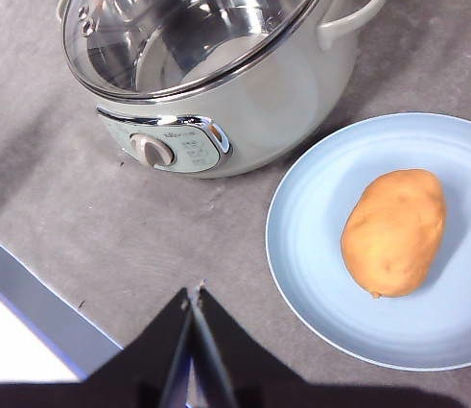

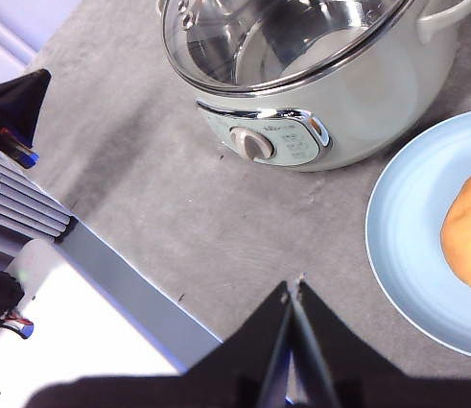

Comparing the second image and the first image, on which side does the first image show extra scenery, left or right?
Right.
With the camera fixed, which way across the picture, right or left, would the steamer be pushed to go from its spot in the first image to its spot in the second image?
Right.
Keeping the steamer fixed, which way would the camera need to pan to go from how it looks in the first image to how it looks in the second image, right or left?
Left.
